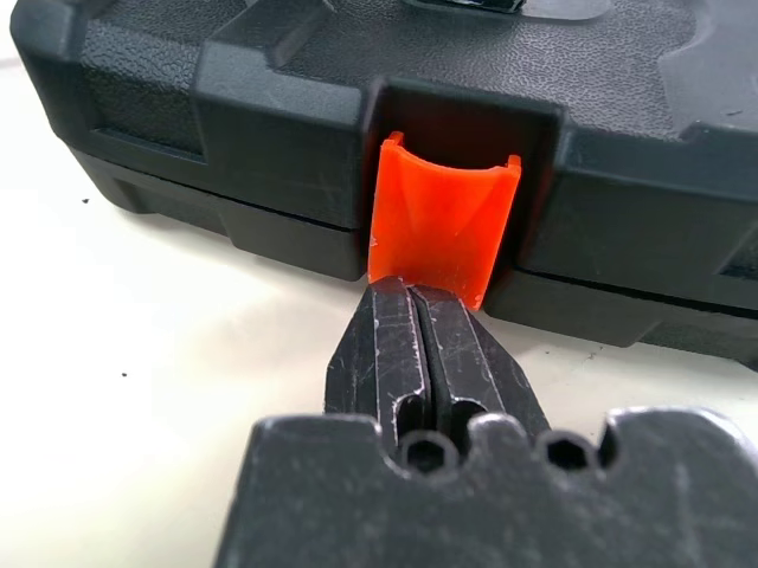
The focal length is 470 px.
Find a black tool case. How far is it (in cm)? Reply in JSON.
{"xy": [235, 118], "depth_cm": 9.2}
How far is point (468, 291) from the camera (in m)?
0.099
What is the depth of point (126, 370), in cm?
12.1
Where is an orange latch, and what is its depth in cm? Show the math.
Pixel: (438, 225)
Endpoints: (374, 209), (502, 234)
Apparent span = sqrt((502 - 374)**2 + (234 - 209)**2) = 130 px
Real span ~ 2.6 cm
Depth = focal length * real span / apparent span = 470 * 2.6 / 130 = 9.4 cm
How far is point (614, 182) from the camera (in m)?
0.077
